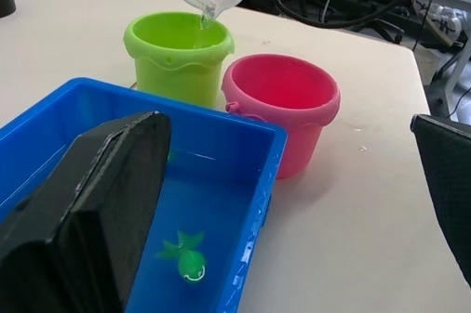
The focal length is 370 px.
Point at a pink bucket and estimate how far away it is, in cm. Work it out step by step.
Location: (281, 90)
Endpoints: (250, 55), (316, 142)
Size in the image = sqrt((316 - 250)^2 + (142 - 55)^2) = 109 px
Real size ≈ 10.6 cm
Distance from the camera = focal length * real size / size in the image = 370 * 10.6 / 109 = 36.0 cm
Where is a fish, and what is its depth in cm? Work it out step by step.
Location: (191, 259)
Endpoints: (156, 255), (204, 258)
Size in the image = sqrt((204 - 156)^2 + (258 - 255)^2) = 48 px
Real size ≈ 3.4 cm
Distance from the camera = focal length * real size / size in the image = 370 * 3.4 / 48 = 26.2 cm
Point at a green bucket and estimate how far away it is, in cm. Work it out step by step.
Location: (178, 57)
Endpoints: (123, 41), (220, 65)
Size in the image = sqrt((220 - 123)^2 + (65 - 41)^2) = 100 px
Real size ≈ 9.5 cm
Distance from the camera = focal length * real size / size in the image = 370 * 9.5 / 100 = 35.1 cm
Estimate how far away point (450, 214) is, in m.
0.08
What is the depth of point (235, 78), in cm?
34.2
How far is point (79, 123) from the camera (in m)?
0.32
